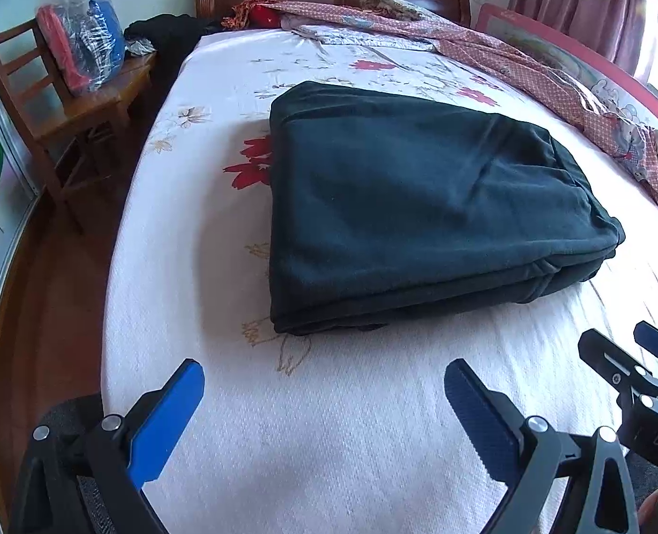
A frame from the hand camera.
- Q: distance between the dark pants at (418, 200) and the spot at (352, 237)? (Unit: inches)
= 2.0
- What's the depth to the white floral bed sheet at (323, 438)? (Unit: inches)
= 4.8
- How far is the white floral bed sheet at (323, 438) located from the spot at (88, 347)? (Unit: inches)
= 36.2
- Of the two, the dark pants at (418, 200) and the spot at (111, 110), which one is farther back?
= spot at (111, 110)
